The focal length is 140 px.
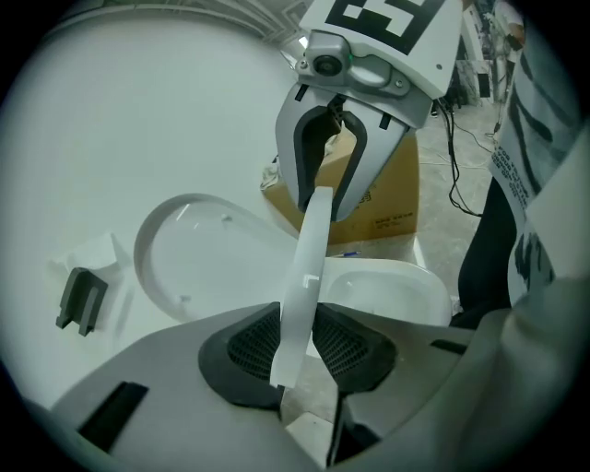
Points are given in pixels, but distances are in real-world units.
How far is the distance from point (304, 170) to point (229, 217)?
0.36 meters

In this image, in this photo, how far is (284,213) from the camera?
36.34 inches

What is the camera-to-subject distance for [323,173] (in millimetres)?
619

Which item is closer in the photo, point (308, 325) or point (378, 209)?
point (308, 325)

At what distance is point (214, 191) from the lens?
566 millimetres

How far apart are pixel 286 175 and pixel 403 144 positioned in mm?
586

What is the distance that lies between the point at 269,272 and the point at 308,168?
0.42 m

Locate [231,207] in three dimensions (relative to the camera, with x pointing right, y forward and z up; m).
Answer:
(-0.197, 0.401, 0.084)

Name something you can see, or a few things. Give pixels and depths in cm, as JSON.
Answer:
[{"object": "thin white hinged panel", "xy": [312, 250], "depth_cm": 11.1}]

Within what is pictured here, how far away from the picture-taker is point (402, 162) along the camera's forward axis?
46.3cm

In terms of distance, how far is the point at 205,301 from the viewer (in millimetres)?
312

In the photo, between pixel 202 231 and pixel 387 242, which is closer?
pixel 202 231

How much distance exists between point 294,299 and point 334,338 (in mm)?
38

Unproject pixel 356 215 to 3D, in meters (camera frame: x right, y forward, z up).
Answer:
(0.352, 0.779, 0.118)

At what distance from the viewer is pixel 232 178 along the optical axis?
655 millimetres

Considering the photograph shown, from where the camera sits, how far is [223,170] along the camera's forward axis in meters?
0.61

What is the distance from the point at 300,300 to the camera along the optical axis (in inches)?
3.72
